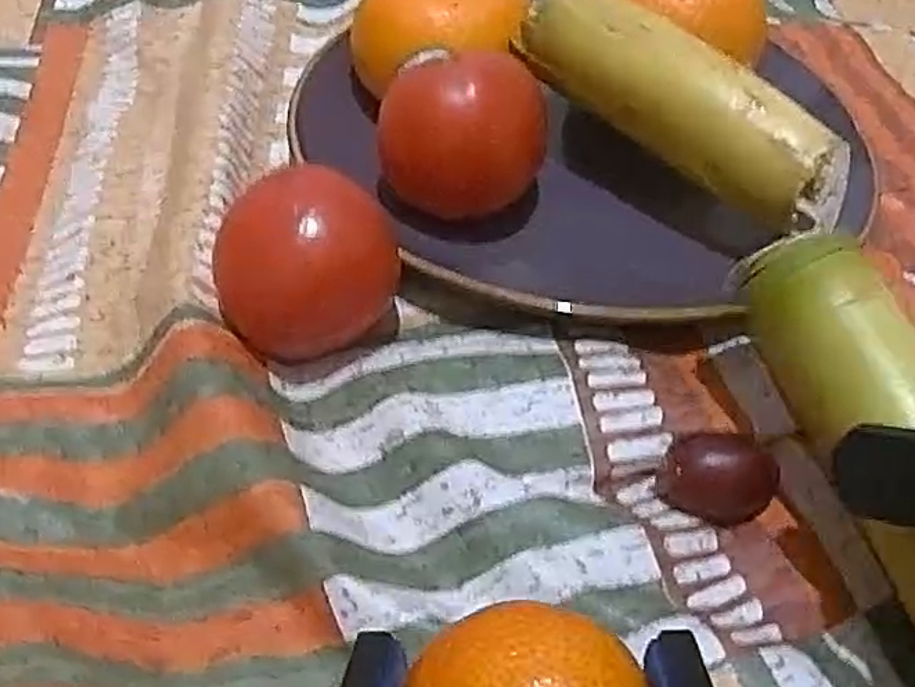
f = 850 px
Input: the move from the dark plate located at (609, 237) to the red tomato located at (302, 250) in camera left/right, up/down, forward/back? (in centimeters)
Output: left: 7.6 / down: 1.7 / back: 6.1
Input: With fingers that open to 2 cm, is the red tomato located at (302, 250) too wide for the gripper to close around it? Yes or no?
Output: Yes.
